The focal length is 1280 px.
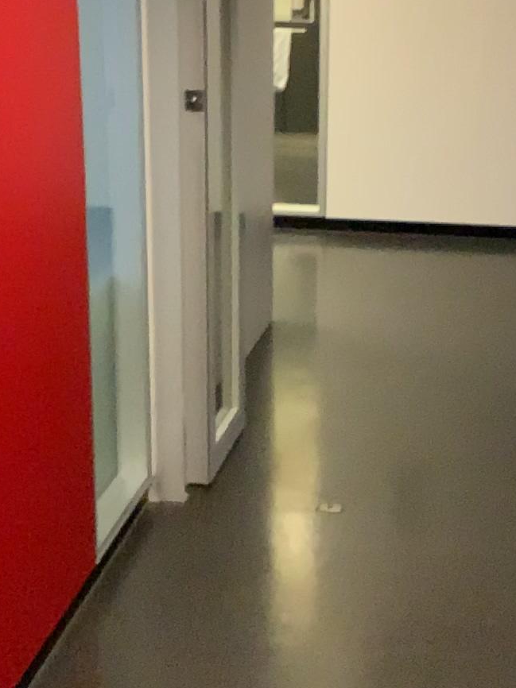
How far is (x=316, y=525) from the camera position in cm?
332

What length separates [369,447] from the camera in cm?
379

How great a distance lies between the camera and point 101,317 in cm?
287

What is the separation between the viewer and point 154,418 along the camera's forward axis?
125 inches

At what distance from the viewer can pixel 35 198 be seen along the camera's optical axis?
8.01ft

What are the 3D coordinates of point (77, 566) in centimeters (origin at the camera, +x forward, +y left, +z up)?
(287, 40, -49)

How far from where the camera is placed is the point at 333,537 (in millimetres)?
3257

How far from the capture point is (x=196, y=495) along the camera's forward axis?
137 inches

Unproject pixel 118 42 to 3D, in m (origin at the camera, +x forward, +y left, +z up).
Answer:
(2.92, 0.32, 0.69)

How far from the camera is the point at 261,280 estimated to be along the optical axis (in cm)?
442

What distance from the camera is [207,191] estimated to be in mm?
3405
